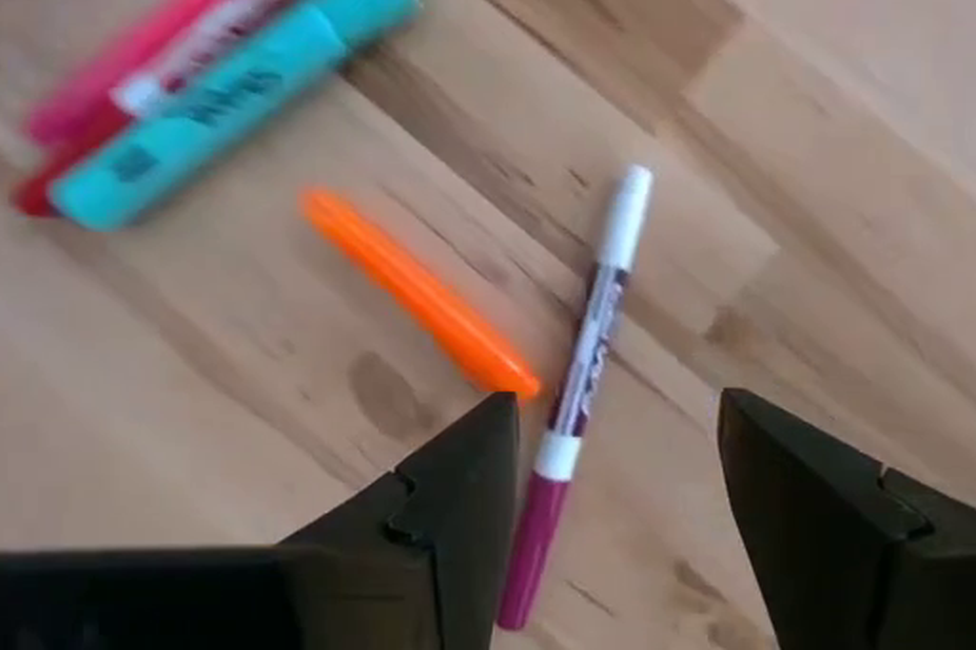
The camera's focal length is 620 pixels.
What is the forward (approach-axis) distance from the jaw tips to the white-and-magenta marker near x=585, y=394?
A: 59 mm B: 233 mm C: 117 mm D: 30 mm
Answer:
A
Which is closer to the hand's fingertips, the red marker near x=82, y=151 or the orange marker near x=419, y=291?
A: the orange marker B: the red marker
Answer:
A
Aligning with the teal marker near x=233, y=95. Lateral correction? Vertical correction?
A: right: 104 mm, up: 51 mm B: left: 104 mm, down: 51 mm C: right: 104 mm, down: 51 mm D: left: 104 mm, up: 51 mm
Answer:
D
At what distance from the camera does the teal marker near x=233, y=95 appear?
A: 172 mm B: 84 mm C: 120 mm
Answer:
A
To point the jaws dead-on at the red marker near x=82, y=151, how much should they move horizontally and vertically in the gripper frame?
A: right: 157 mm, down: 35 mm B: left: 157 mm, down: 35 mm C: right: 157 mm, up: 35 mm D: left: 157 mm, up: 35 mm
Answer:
D
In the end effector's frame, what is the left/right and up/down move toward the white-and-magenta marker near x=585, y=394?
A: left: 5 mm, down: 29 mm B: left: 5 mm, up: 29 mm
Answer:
A
